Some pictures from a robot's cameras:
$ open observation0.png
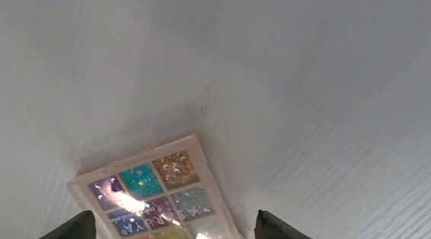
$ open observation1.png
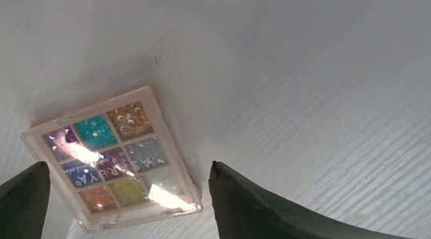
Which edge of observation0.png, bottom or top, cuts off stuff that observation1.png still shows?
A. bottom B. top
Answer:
A. bottom
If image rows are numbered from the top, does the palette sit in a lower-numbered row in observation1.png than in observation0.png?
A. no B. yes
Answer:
B. yes
